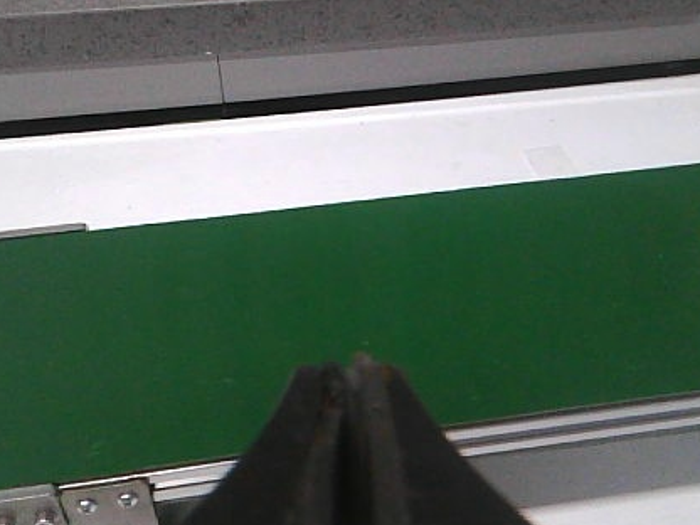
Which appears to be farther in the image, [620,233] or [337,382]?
[620,233]

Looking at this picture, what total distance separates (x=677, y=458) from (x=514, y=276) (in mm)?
119

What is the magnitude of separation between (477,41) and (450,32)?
2.7 cm

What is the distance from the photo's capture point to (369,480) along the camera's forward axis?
0.287ft

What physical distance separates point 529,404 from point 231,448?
0.125m

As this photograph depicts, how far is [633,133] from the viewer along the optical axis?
2.018 ft

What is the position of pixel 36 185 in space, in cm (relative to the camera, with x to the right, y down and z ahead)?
(-21.8, -5.3, 57.1)

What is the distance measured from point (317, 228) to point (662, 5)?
1.163 feet

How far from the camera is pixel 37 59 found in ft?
1.874

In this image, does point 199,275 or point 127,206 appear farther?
point 127,206

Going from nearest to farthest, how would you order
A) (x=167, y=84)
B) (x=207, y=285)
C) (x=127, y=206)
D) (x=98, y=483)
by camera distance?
(x=98, y=483) < (x=207, y=285) < (x=127, y=206) < (x=167, y=84)

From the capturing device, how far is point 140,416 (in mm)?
347

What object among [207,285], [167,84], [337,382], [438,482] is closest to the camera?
[438,482]

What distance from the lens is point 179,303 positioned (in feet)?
1.297

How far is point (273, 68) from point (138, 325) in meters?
0.287

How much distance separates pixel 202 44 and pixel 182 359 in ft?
0.954

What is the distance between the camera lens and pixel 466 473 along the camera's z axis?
8.1 cm

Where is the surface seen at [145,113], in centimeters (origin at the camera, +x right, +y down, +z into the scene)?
(-15.6, -11.4, 62.4)

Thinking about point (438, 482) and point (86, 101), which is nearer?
point (438, 482)

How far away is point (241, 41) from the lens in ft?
1.918

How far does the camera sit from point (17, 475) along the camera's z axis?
327mm

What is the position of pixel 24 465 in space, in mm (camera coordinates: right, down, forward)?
(-129, 80, 330)

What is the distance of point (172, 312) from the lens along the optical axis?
39.2 centimetres
